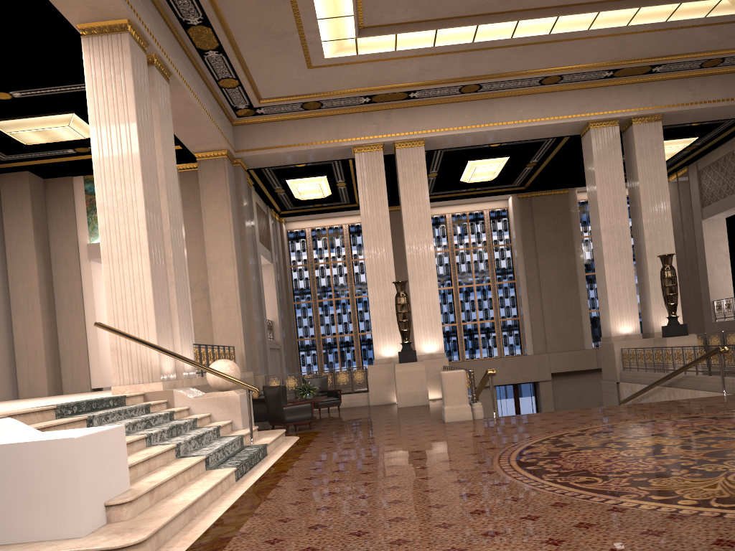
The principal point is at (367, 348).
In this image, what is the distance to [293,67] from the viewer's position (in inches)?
518

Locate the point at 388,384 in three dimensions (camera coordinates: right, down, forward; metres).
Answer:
(0.51, 0.88, 15.17)

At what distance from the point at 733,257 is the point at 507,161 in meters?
10.0

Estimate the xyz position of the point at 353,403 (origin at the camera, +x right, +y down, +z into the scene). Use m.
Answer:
(-0.34, 1.35, 15.32)

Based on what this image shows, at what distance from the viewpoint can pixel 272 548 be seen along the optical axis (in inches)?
159

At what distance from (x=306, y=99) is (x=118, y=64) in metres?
6.08

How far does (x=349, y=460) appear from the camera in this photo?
726 cm

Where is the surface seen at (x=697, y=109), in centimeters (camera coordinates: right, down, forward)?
(796, -576, 1527)

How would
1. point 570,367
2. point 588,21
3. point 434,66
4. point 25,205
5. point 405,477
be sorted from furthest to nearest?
point 570,367, point 25,205, point 434,66, point 588,21, point 405,477

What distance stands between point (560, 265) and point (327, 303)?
8.31 m

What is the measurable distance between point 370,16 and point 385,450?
8.39 m

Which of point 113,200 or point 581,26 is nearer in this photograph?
point 113,200

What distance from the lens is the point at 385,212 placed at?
610 inches

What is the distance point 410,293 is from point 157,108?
734 cm

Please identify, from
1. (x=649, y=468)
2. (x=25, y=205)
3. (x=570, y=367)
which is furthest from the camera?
(x=570, y=367)

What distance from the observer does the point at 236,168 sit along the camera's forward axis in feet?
51.2

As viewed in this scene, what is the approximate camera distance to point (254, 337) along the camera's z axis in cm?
1554

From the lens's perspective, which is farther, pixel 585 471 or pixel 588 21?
pixel 588 21

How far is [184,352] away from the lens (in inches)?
407

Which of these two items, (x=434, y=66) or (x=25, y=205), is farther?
(x=25, y=205)

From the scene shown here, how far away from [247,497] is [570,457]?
310 centimetres

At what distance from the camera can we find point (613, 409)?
9689mm

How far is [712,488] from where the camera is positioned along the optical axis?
14.7 ft
